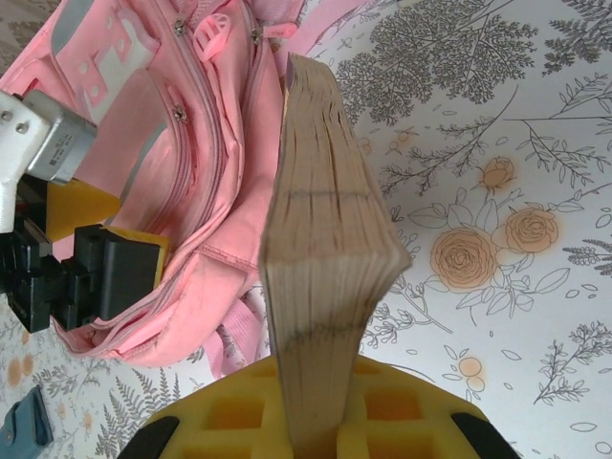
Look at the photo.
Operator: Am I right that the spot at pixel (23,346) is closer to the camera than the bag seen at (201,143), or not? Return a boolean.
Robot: false
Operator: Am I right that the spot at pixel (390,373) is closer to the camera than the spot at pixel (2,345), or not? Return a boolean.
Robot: true
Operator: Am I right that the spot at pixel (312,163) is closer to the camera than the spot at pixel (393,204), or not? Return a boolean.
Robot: true
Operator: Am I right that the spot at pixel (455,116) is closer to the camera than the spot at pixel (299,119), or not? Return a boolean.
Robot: false
